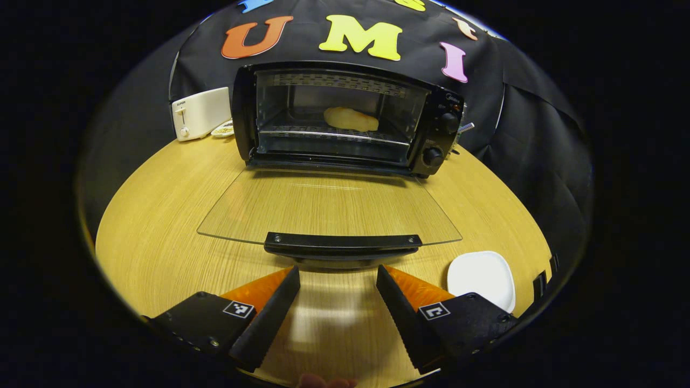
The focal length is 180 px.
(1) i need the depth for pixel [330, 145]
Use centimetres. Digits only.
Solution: 25.2
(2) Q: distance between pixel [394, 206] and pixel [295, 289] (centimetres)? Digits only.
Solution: 16.9
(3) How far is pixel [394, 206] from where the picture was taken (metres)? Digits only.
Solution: 0.227
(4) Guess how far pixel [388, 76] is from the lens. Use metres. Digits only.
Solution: 0.164
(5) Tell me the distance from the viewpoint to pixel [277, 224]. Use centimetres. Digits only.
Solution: 17.9
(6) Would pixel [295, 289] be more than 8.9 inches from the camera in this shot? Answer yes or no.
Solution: No
